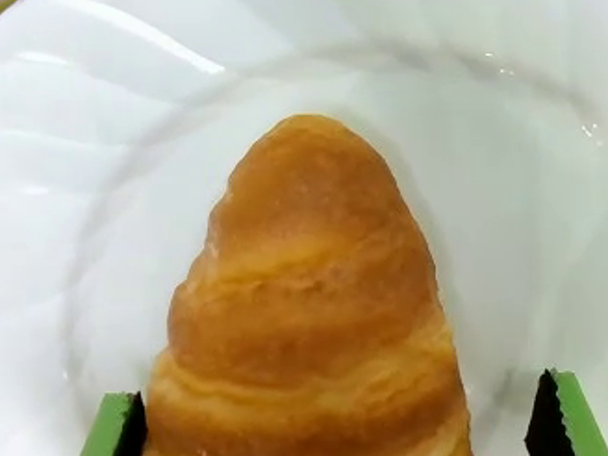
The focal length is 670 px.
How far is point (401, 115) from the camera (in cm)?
12.5
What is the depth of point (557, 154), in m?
0.124
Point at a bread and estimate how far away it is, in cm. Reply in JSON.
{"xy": [312, 380], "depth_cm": 10.9}
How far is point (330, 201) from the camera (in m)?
0.111
